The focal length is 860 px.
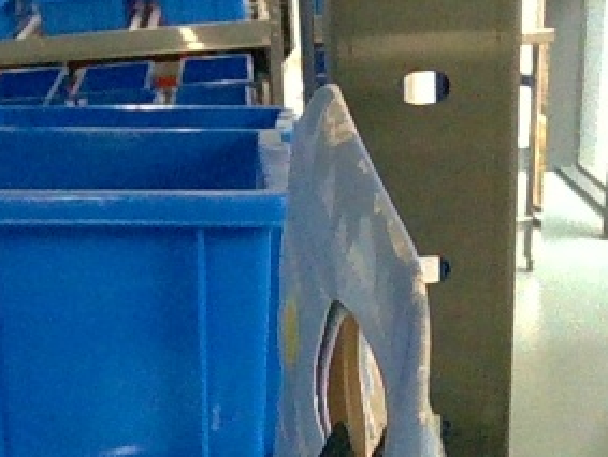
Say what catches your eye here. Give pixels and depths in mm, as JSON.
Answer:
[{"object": "flower gift bag", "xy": [338, 230], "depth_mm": 117}, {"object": "steel post", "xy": [422, 39], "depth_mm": 227}]

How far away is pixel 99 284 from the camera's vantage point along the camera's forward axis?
0.394 metres

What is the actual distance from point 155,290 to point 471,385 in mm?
194

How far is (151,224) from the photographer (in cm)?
38.3

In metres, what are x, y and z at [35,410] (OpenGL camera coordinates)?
(-0.128, -0.087, -0.407)

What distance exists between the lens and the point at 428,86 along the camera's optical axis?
221 mm

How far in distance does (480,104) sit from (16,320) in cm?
25.8

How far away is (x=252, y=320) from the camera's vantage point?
40.4 cm

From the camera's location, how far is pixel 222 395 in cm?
41.1

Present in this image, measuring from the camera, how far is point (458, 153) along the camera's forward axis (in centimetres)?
22.4

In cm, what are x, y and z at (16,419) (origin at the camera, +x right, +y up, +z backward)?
(-13.7, -9.1, -40.7)

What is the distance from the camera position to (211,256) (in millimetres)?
392

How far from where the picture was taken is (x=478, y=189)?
225 millimetres

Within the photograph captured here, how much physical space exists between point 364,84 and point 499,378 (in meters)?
0.089

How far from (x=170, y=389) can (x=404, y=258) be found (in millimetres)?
336
